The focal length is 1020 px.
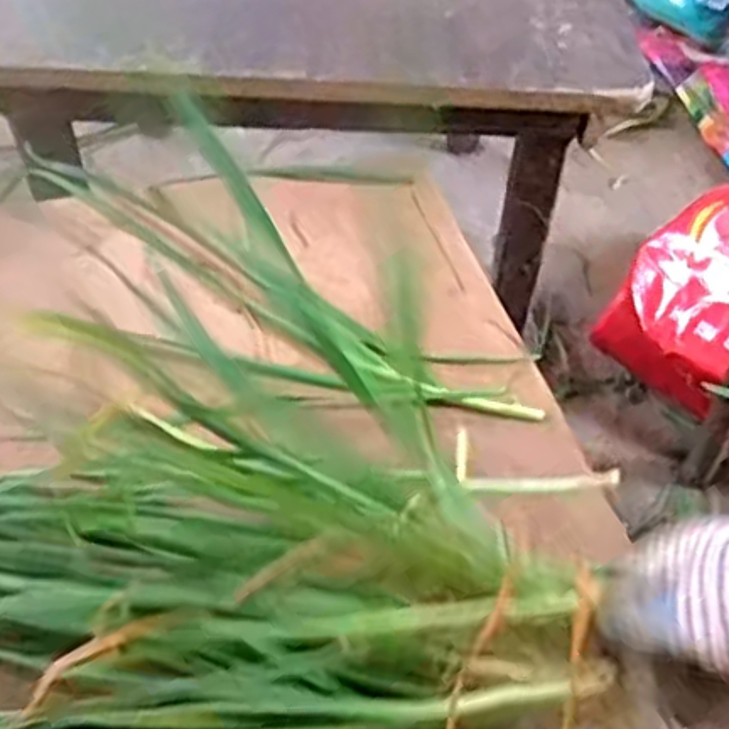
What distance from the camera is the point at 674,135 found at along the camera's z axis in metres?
1.470

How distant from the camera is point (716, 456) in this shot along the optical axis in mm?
1043

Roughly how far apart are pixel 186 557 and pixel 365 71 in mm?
435

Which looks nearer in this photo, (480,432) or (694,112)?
(480,432)

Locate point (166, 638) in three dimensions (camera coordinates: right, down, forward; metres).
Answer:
(-0.089, 0.125, 0.484)

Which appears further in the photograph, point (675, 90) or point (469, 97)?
point (675, 90)

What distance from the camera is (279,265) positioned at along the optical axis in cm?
72.3

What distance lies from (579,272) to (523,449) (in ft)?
2.134

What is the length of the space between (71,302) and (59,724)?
0.297 m

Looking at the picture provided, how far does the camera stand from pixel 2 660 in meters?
0.492

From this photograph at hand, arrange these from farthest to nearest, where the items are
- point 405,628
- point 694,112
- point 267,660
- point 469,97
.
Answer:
point 694,112
point 469,97
point 267,660
point 405,628

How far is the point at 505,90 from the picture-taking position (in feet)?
2.515

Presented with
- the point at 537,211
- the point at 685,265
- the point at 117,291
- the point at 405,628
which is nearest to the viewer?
the point at 405,628

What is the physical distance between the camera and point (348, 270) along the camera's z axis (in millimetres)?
724

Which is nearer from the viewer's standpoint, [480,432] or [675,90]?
[480,432]

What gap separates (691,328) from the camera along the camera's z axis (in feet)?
3.404

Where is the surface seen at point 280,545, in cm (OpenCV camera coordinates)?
(-4.0, 8.8, 50.8)

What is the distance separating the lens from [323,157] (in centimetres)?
137.7

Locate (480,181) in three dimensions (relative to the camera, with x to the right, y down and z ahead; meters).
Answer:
(0.159, -0.253, 1.395)

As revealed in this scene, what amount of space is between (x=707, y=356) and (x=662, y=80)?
691 millimetres

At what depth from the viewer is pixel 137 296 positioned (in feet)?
2.279

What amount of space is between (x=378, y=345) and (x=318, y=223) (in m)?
0.146

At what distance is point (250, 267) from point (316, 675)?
13.01 inches
